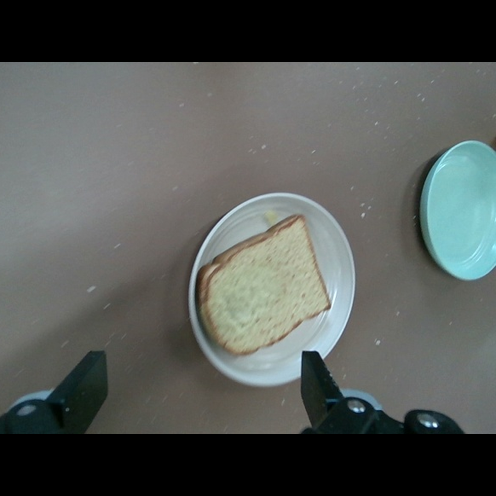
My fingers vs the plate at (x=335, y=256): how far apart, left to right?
right by 13.6 centimetres

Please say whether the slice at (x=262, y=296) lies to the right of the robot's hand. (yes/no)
yes

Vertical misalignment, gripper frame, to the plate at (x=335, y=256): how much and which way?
up by 1.7 centimetres

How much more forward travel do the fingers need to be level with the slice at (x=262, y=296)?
about 17.2 centimetres

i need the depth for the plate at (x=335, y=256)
about 38.0 centimetres

